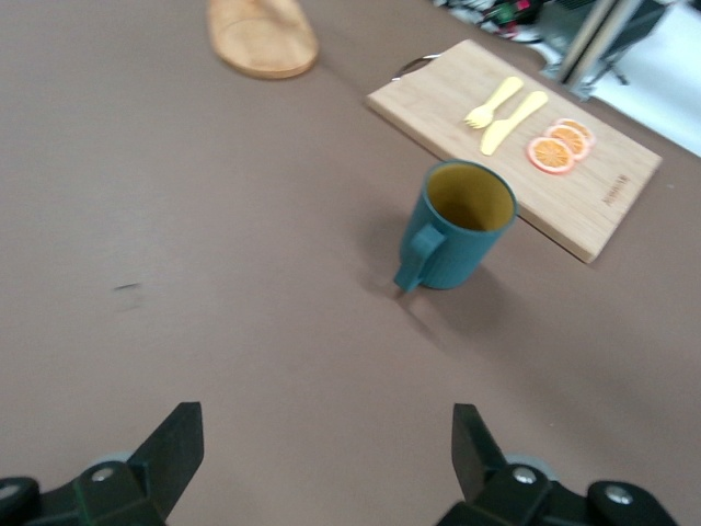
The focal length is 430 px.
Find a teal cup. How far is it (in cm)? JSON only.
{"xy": [466, 207], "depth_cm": 39.8}
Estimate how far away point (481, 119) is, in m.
0.54
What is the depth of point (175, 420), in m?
0.13
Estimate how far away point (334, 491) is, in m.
0.31
